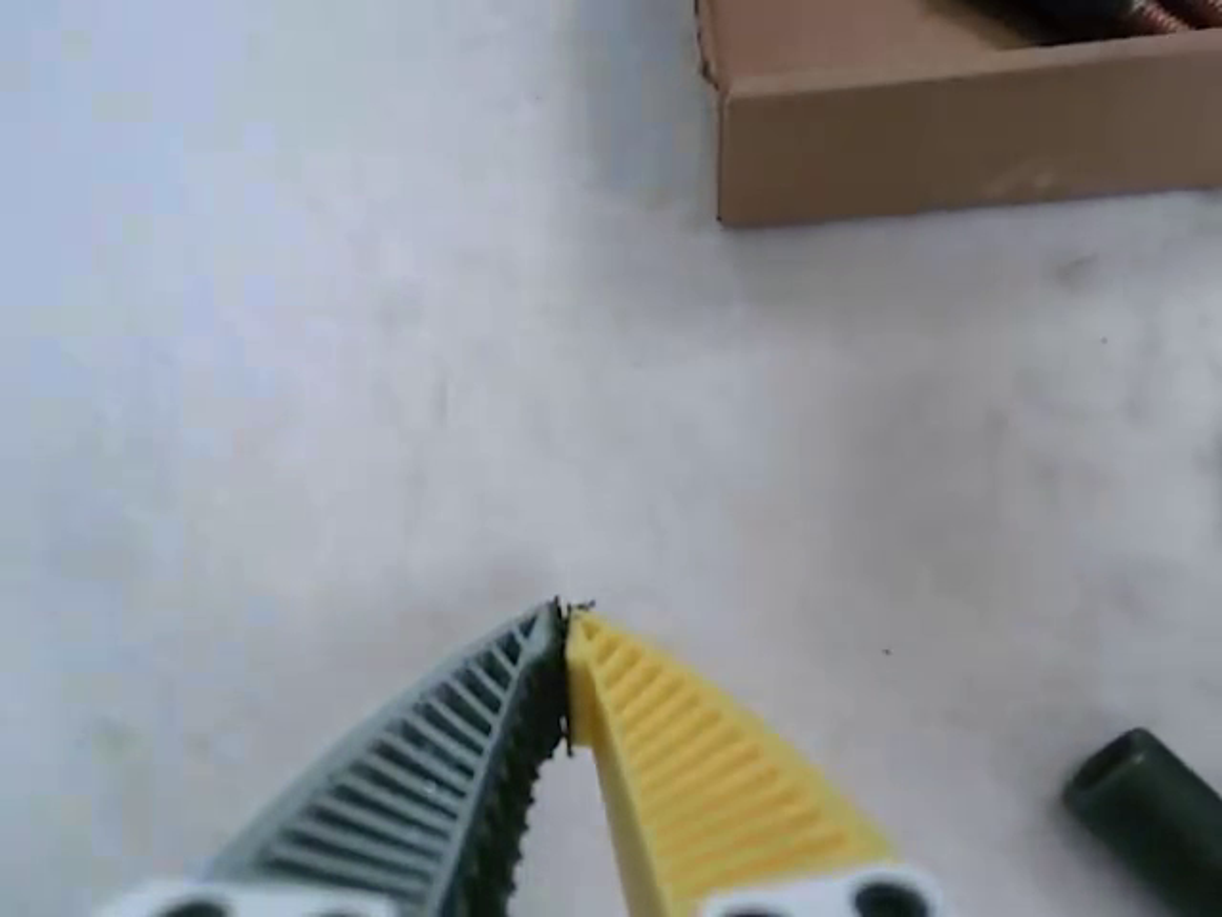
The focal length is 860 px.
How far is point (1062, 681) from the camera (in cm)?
15.2
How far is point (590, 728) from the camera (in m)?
0.115
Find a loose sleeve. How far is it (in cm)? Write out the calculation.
Pixel: (1154, 812)
Opposite edges: (1125, 866), (1207, 783)
Apparent span = sqrt((1207 - 1125)^2 + (866 - 783)^2) = 117 px
Physical span: about 1.8 cm
Depth = focal length * physical span / apparent span = 860 * 1.8 / 117 = 13.2 cm
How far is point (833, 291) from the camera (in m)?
0.185
